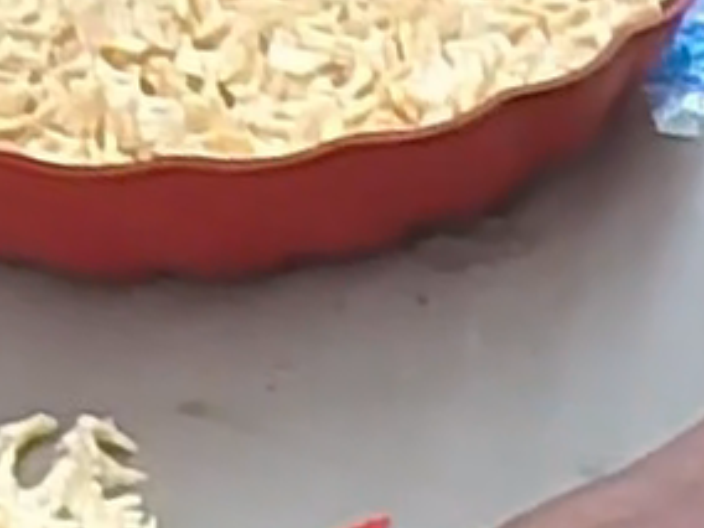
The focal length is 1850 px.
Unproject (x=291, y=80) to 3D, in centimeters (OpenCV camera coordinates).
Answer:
(-1.3, -4.1, 40.8)

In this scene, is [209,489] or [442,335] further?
[442,335]

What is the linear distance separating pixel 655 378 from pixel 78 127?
0.130 metres

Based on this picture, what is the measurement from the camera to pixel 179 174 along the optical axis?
329 mm

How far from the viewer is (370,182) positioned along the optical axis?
1.124ft

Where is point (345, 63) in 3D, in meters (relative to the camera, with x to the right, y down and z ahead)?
(-0.001, -0.045, 0.410)

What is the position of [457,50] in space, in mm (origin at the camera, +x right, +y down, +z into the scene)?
(23, -48, 411)

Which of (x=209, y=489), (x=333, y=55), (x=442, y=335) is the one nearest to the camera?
(x=209, y=489)

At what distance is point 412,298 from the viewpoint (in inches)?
14.74

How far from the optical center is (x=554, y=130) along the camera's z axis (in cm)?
35.8

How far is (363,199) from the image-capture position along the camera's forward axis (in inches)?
13.69

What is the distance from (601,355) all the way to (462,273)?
0.034m

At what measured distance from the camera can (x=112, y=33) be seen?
40.4 centimetres

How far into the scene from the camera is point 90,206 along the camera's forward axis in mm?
337

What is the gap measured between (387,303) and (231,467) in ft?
0.186

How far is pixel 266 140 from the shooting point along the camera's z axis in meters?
0.390

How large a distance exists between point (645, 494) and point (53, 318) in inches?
7.77

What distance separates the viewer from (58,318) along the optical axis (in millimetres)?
363

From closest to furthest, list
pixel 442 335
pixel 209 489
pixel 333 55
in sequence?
pixel 209 489
pixel 442 335
pixel 333 55

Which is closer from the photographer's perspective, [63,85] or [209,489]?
[209,489]
